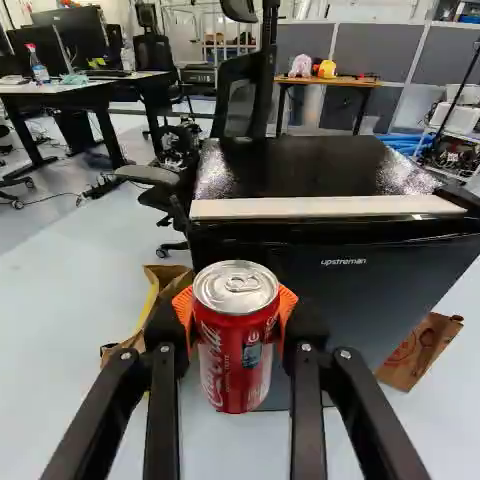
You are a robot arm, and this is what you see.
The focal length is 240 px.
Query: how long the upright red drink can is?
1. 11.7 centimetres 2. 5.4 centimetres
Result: 1
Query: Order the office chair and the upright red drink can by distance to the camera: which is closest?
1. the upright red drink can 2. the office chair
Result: 1
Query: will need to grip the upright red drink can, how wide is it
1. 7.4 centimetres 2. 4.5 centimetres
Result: 2
